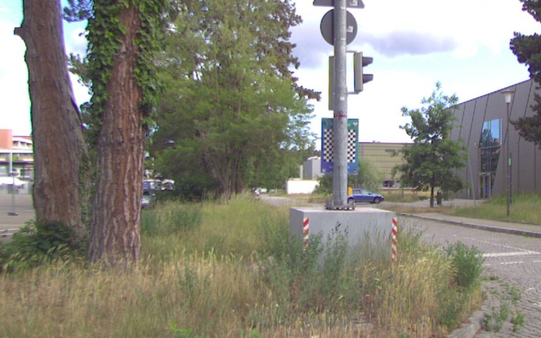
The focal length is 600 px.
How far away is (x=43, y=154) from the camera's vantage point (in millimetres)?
9152

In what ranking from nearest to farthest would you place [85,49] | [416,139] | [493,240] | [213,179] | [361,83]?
[85,49] < [361,83] < [493,240] < [416,139] < [213,179]

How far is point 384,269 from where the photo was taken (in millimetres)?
7115

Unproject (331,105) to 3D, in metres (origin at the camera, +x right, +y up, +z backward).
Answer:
(0.99, 0.99, -9.61)

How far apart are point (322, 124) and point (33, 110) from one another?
4156 mm

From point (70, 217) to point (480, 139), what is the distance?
5331 centimetres

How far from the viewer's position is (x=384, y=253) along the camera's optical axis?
808 cm

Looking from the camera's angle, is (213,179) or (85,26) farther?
(213,179)

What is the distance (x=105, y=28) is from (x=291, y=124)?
28390 mm

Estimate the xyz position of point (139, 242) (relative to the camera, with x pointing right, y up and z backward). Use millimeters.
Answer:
(-1928, -1069, -9422)

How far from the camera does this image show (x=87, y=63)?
26.4ft

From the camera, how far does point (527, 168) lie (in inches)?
1882

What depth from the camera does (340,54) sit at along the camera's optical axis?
30.3 ft

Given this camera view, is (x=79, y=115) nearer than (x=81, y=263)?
No

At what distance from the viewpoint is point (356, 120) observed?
30.9 feet

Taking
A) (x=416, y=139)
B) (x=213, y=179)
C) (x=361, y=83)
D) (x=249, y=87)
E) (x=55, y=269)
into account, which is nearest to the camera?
(x=55, y=269)

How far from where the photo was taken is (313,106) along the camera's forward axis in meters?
37.4

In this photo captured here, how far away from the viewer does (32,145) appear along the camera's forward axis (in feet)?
30.6

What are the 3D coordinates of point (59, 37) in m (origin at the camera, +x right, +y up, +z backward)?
(-3.14, 1.92, -9.71)

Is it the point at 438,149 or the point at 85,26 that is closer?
the point at 85,26

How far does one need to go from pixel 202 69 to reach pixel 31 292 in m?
34.3

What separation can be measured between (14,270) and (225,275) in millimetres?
2946

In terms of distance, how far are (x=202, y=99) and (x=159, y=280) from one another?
112 ft
